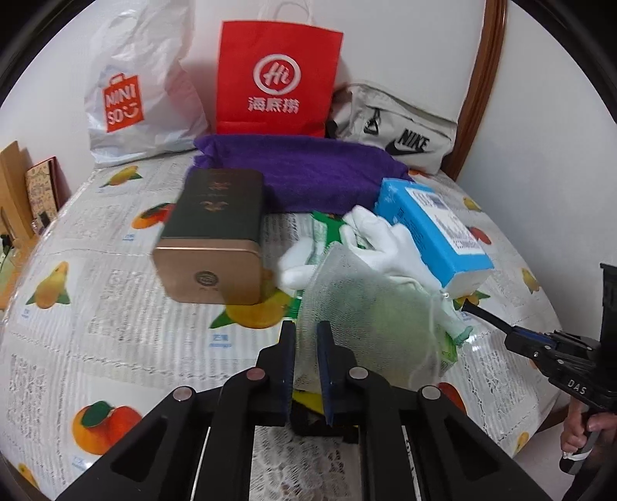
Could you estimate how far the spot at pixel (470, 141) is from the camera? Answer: Around 22.0 inches.
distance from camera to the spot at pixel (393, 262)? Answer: Around 6.6 inches.
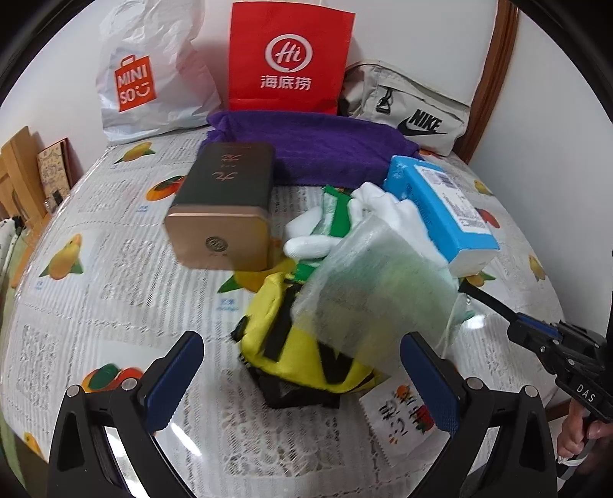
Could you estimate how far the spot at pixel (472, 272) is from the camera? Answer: Around 9.0 inches.
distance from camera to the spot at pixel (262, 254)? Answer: Around 7.2 inches.
